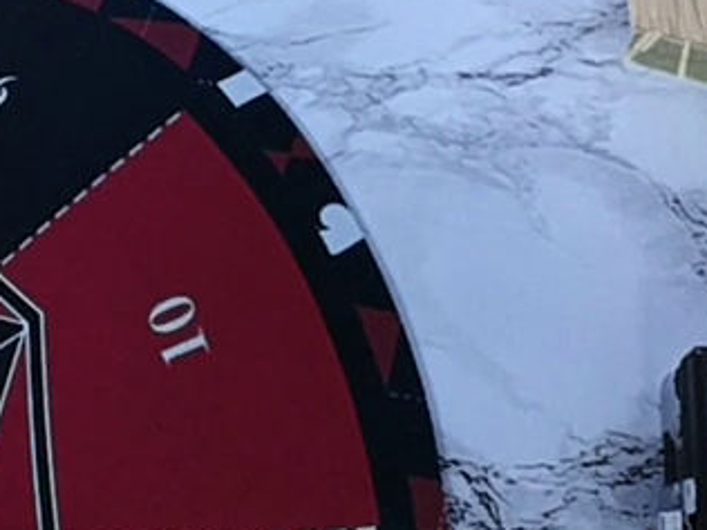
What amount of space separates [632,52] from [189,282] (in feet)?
0.462

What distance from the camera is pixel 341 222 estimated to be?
0.724ft

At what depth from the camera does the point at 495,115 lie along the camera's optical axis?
0.756 feet

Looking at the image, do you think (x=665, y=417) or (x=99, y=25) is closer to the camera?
(x=665, y=417)

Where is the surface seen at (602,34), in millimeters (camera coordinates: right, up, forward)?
(82, 75, 237)

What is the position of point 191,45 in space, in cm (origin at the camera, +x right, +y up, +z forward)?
(-5.4, 7.3, 24.6)

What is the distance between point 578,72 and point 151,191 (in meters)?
0.139

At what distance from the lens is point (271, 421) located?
20.3 centimetres

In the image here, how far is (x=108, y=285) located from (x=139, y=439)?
0.047m

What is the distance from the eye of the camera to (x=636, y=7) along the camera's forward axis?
0.207 metres

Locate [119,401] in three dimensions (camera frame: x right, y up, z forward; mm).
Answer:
(-65, -39, 208)

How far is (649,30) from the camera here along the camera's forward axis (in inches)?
8.00

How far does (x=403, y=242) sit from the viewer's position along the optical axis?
219mm

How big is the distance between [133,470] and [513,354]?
4.26 inches

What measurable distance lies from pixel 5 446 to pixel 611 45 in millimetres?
225

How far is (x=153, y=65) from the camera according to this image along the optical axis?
245 millimetres

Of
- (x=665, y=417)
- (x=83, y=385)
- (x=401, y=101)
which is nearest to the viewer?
(x=665, y=417)

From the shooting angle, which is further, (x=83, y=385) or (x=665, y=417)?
(x=83, y=385)

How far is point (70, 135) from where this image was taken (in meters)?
0.239

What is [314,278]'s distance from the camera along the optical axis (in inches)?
8.48

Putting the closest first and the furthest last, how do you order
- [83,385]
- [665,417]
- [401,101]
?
[665,417]
[83,385]
[401,101]

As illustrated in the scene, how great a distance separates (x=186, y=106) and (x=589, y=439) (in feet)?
0.515

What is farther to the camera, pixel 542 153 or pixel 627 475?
pixel 542 153
